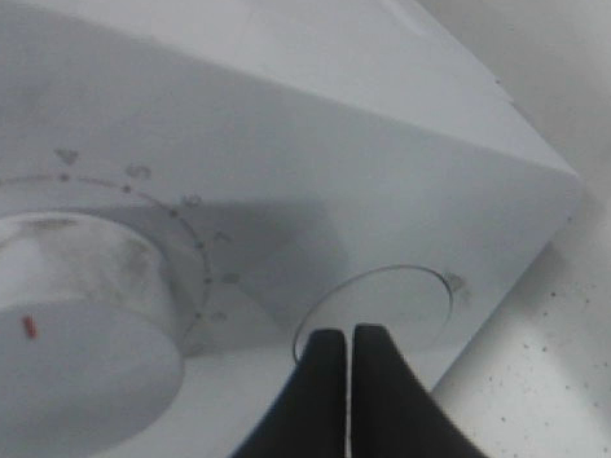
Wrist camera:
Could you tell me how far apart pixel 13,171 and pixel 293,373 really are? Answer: 48 mm
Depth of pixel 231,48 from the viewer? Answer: 93 mm
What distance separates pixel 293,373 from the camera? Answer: 99 mm
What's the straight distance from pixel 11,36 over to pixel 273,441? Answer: 57 mm
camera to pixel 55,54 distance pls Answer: 79 mm
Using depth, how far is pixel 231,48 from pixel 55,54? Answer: 24 mm
